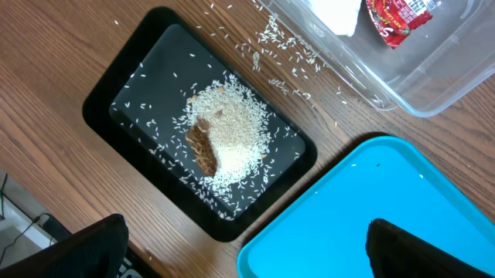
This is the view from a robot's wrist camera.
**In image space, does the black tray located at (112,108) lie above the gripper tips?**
Yes.

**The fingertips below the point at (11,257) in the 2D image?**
No.

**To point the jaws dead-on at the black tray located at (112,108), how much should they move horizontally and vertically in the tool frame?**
Left 19.4 cm, down 4.4 cm.

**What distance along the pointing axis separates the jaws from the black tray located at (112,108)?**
26.8 cm.

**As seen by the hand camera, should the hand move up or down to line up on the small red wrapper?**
Up.

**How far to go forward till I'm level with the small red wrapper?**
24.0 cm.

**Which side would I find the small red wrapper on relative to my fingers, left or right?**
Right.

